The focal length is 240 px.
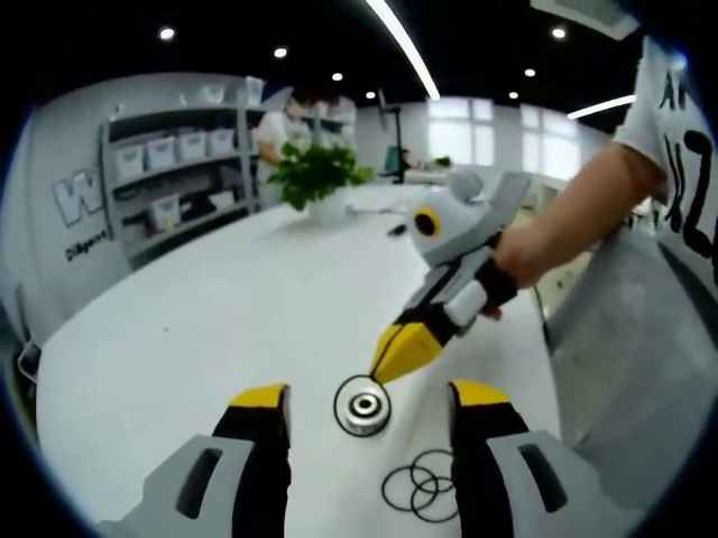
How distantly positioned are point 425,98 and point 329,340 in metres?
5.739

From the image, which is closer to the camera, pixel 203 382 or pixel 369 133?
pixel 203 382

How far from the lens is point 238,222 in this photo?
1042mm

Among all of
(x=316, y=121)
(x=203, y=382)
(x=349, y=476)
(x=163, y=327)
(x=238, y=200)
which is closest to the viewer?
(x=349, y=476)

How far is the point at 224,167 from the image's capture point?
2.282m

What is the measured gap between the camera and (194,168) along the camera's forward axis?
1901 millimetres

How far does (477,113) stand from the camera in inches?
151.24

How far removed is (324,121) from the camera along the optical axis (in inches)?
128.85

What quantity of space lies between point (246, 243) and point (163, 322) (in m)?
0.428

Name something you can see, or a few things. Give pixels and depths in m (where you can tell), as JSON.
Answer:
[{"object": "ring", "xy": [346, 392]}, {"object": "wheel", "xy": [361, 409], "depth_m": 0.188}]

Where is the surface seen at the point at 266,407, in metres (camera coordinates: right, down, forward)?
(-0.042, 0.055, 0.083)

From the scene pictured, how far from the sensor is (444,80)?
3.638m

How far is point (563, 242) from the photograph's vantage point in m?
0.177

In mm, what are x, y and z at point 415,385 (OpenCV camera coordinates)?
(52, 116, 230)

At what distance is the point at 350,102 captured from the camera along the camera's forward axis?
3.887 metres

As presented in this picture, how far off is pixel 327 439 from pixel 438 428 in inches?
4.00

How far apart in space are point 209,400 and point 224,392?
2.4cm

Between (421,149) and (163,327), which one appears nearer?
(163,327)
